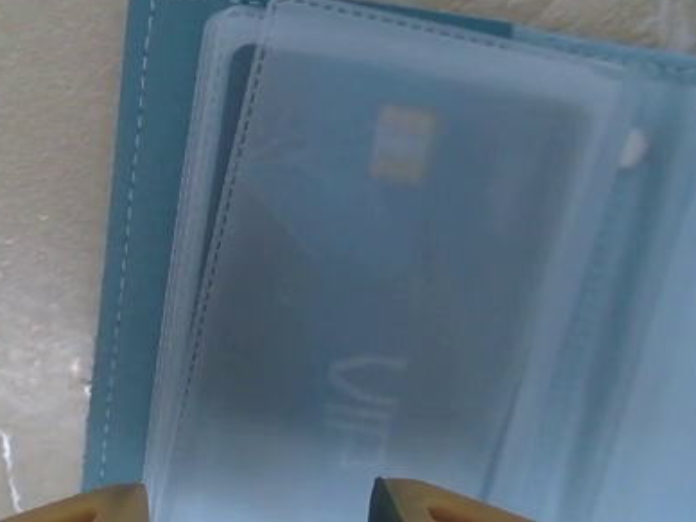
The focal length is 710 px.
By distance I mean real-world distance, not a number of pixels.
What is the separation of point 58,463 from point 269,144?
7.1 centimetres

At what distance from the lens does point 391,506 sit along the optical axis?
0.280 ft

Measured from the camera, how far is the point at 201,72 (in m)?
0.10

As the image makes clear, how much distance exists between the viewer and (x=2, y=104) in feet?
0.36

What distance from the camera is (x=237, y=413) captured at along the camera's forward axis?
4.57 inches

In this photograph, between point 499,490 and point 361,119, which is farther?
point 499,490

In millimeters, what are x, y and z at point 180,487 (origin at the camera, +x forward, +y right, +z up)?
(118, -29, -39)

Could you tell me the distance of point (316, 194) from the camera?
4.27 inches

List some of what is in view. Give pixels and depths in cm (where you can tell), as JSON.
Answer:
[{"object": "clear plastic sleeve", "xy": [212, 374]}, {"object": "dark blue plastic credit card", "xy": [390, 320], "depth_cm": 11.3}, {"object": "small teal-blue bifold card holder", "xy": [160, 192], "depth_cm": 10.8}]

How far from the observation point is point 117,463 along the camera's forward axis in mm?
122

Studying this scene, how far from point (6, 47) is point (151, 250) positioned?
0.04m

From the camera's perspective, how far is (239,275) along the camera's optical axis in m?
0.11

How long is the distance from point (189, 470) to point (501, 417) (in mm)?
53

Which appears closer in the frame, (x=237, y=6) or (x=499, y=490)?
(x=237, y=6)

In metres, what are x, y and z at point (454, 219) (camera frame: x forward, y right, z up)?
(0.112, 0.016, 0.006)

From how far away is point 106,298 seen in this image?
11.6 centimetres
